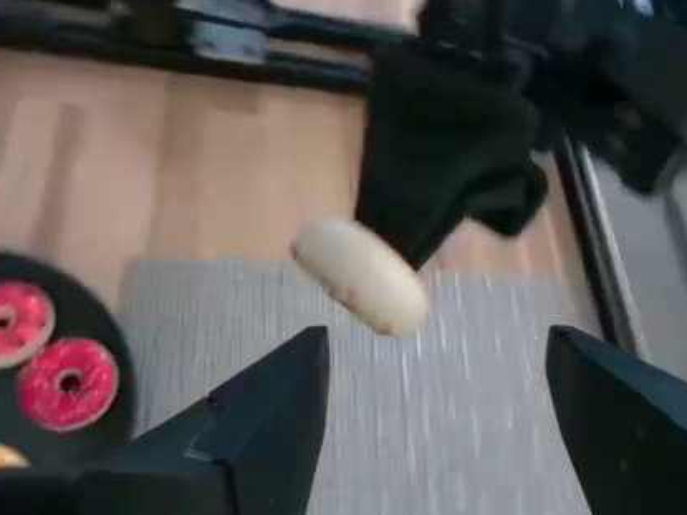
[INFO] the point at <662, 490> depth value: 6.6 centimetres
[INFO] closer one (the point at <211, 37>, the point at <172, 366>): The point at <172, 366>
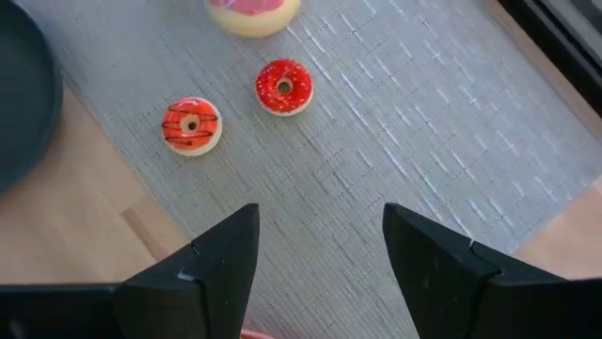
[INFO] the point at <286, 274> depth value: 26.9 centimetres
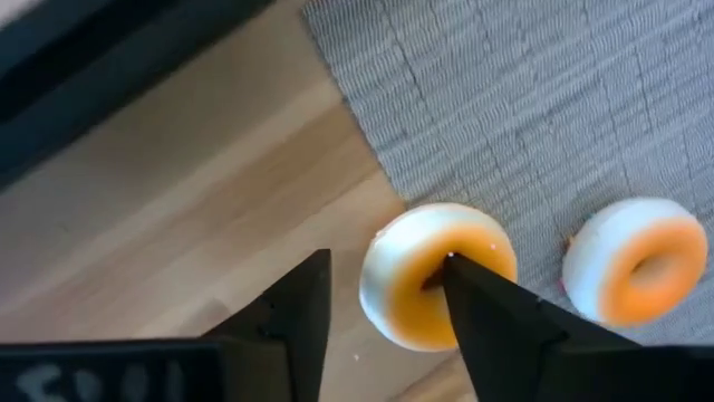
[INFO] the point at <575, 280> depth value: 13.7 centimetres
